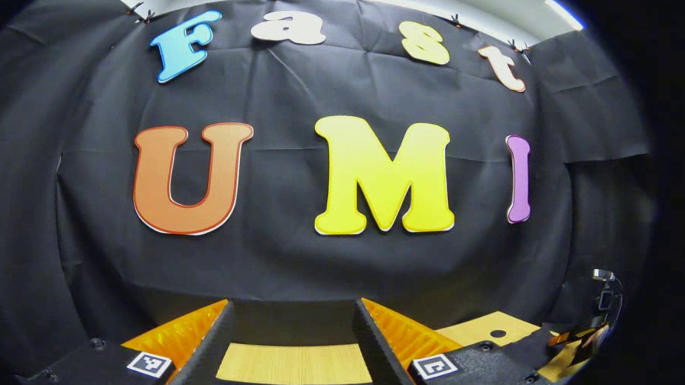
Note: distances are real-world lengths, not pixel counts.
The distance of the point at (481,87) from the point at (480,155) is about 11.5 inches.
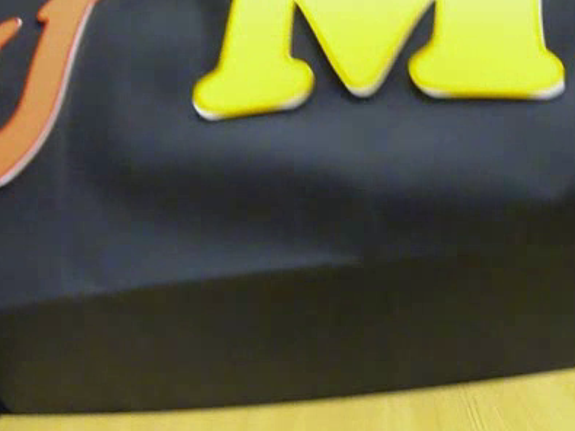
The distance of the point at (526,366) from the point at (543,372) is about 0.9 inches.
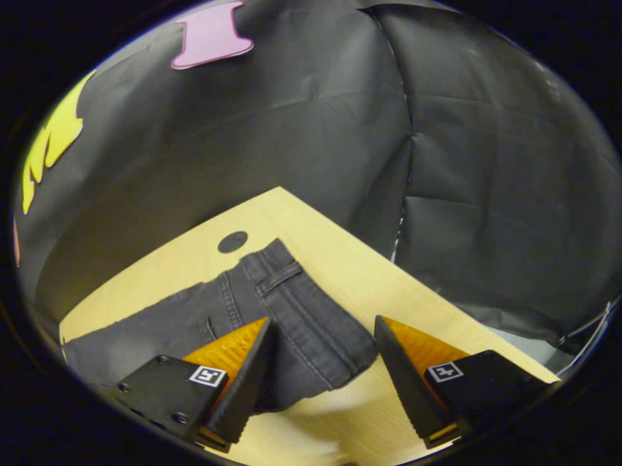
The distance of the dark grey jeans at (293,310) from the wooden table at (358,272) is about 2.9 inches.
